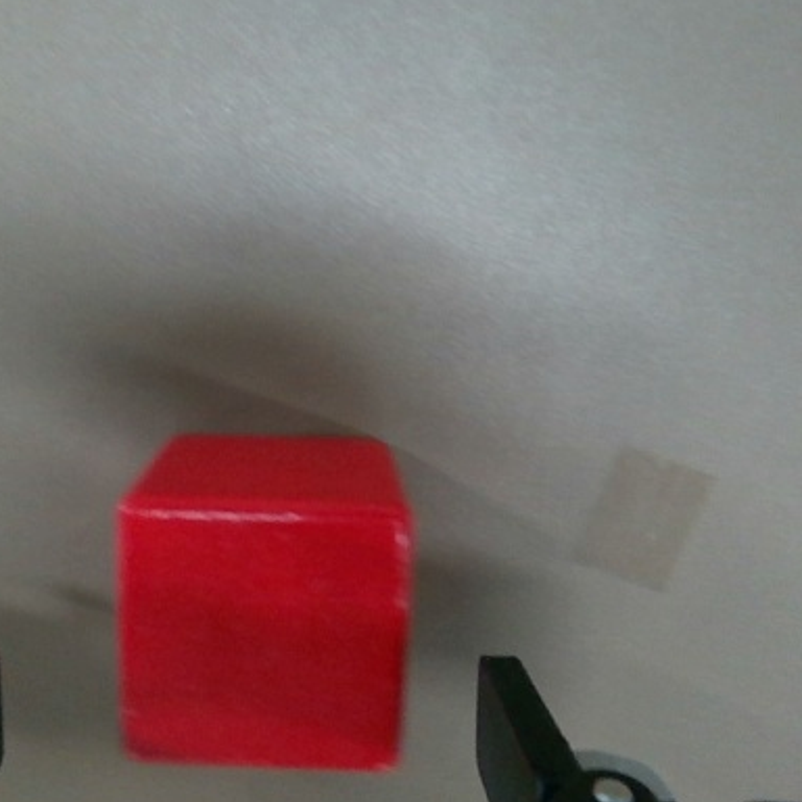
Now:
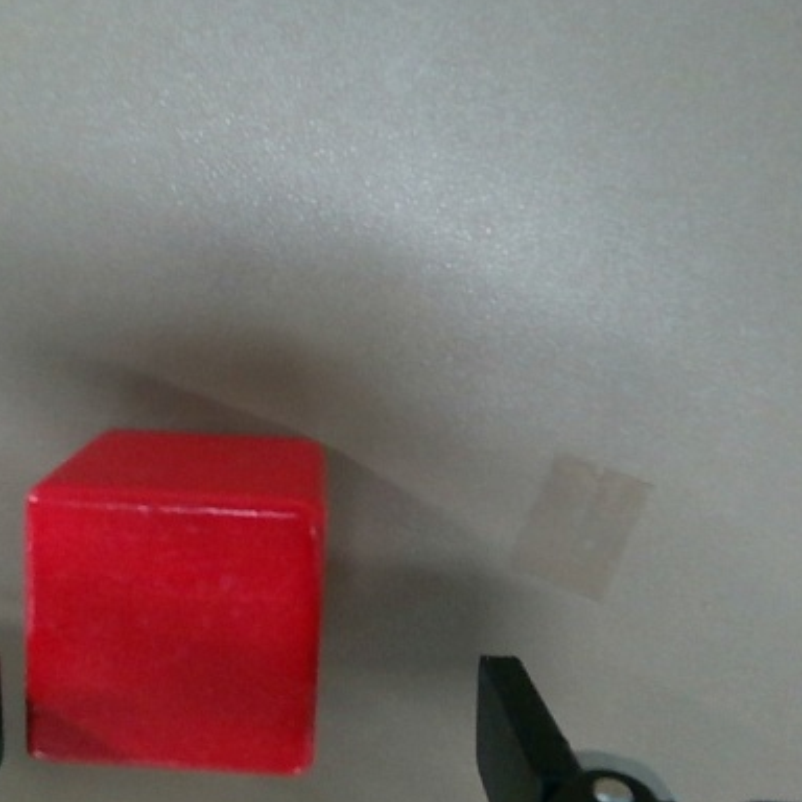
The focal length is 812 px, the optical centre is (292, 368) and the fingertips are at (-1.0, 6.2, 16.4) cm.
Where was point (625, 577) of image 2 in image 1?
[688, 568]
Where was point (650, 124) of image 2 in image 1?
[712, 119]
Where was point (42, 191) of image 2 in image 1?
[102, 196]
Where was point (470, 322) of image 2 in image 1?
[534, 320]
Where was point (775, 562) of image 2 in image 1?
out of view
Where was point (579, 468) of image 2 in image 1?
[643, 462]
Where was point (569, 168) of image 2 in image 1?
[631, 165]
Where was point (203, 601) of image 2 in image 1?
[294, 606]
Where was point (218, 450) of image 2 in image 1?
[288, 452]
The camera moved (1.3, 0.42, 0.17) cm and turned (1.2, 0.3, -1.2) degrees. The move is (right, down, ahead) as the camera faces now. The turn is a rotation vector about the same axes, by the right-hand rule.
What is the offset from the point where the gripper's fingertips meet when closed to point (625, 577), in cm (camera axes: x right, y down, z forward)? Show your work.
In image 1: (688, 568)
Lens distortion: small
Corrected for the turn = (688, 568) rotated by (-1.2, -0.3, 1.2) degrees = (680, 594)
Disparity in x = 680 - 625 = 55 px
Pixels from centre = 680 - 292 = 388 px
Depth = (focal length * move right - pixels from centre * move ahead) / disparity = (812 * 1.3 - 388 * 0.17) / 55 = (1055.6 - 65.96) / 55 = 989.64 / 55 = 18.0 cm
Right of the camera = (x - centre x) * depth / focal length = (625 - 292) * 18.0 / 812 = 7.4 cm
Down from the camera = (y - centre y) * depth / focal length = (577 - 368) * 18.0 / 812 = 4.6 cm
From the fingertips = (right, down, depth) - fingertips = (7.4, 4.6, 18.0) - (-1.0, 6.2, 16.4) = (8.4, -1.6, 1.6) cm
Between the fingers? no
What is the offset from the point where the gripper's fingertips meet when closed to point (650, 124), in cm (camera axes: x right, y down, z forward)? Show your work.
In image 1: (712, 119)
Lens distortion: small
Corrected for the turn = (712, 119) rotated by (-1.2, -0.3, 1.2) degrees = (709, 147)
Disparity in x = 709 - 650 = 59 px
Pixels from centre = 709 - 292 = 417 px
Depth = (focal length * move right - pixels from centre * move ahead) / disparity = (812 * 1.3 - 417 * 0.17) / 59 = (1055.6 - 70.89) / 59 = 984.71 / 59 = 16.7 cm
Right of the camera = (x - centre x) * depth / focal length = (650 - 292) * 16.7 / 812 = 7.4 cm
Down from the camera = (y - centre y) * depth / focal length = (124 - 368) * 16.7 / 812 = -5.0 cm
From the fingertips = (right, down, depth) - fingertips = (7.4, -5.0, 16.7) - (-1.0, 6.2, 16.4) = (8.4, -11.2, 0.3) cm
Between the fingers? no
